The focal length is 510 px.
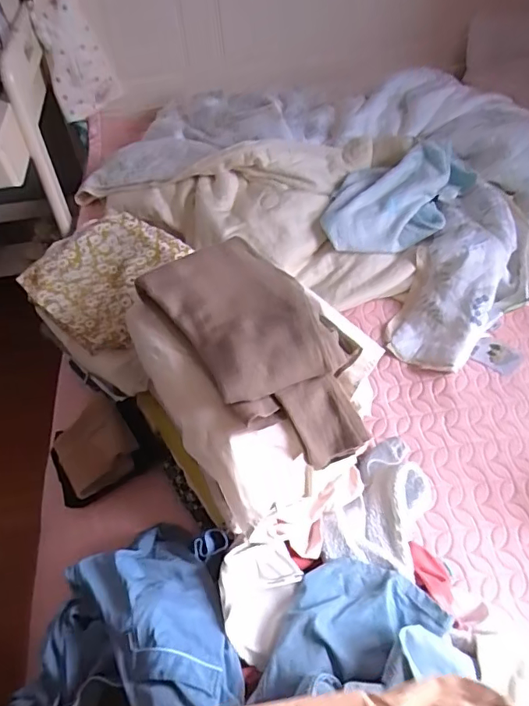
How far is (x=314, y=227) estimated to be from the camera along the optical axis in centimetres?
95.5

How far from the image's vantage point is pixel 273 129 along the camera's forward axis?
1047 mm

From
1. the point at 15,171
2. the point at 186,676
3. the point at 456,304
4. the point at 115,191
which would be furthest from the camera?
the point at 115,191

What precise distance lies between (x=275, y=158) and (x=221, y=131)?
17.3cm

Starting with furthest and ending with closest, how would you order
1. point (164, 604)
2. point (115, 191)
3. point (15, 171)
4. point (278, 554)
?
point (115, 191), point (15, 171), point (278, 554), point (164, 604)

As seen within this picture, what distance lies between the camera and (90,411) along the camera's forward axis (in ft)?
2.504

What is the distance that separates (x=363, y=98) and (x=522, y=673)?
3.363 ft

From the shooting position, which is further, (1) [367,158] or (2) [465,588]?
(1) [367,158]

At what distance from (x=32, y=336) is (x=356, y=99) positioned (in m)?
1.156

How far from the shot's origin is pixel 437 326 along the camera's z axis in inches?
34.81

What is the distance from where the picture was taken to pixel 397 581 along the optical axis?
0.582 m

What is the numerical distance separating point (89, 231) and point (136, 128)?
0.675 m

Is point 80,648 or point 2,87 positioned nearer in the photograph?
point 80,648

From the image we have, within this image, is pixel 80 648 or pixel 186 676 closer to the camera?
pixel 186 676

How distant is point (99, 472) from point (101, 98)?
1.024 metres

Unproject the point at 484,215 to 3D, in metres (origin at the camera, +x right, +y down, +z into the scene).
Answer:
(0.395, -0.245, 0.910)

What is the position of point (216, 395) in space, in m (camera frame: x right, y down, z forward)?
(-0.051, 0.045, 0.539)

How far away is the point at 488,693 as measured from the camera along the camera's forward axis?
1.238 ft

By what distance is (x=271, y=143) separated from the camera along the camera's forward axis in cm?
100.9

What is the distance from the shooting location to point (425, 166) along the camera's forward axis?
93.6 centimetres

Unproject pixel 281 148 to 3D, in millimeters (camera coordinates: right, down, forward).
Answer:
(34, -409, 1019)

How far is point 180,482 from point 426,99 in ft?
2.987

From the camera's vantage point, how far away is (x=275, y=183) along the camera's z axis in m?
1.018
